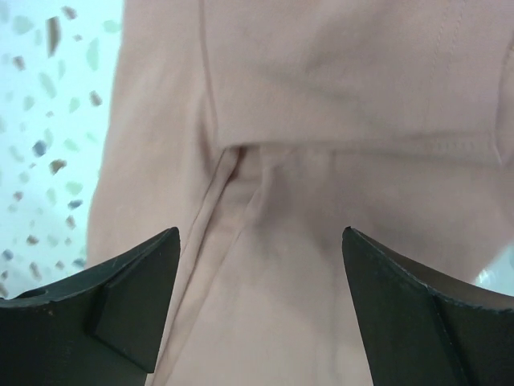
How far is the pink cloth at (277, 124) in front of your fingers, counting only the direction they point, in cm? 6.3
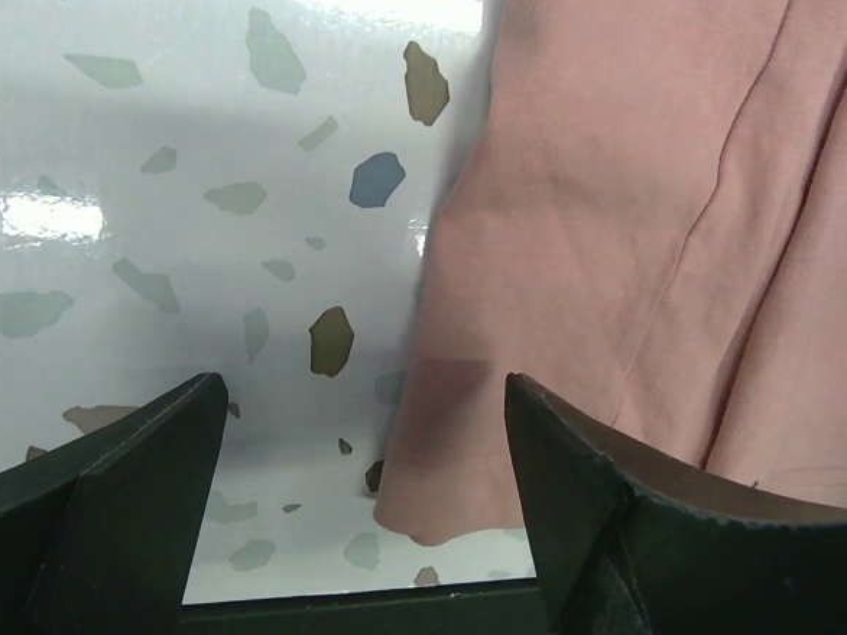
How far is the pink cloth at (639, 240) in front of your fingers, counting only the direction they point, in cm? 4.1
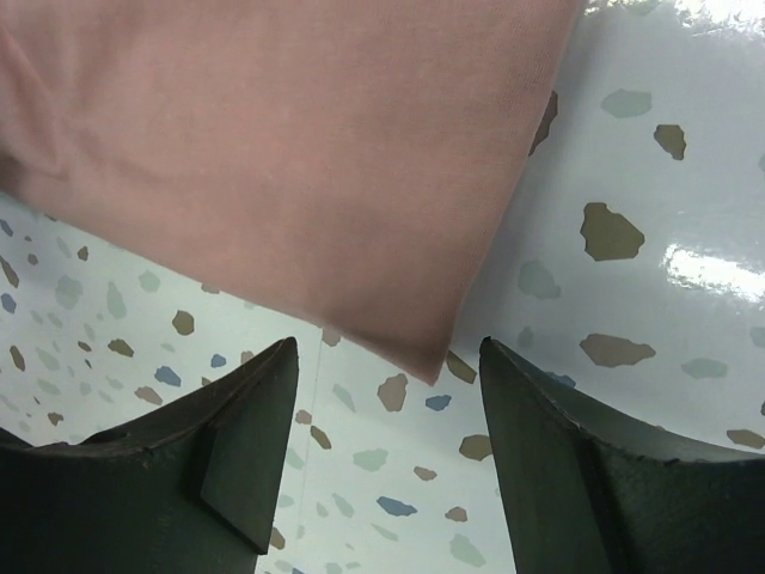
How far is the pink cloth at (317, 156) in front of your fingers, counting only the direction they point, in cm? 4.6
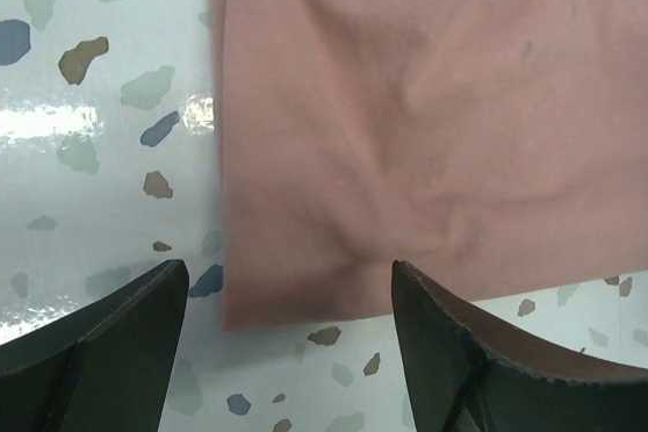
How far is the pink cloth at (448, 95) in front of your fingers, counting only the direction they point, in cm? 6.4
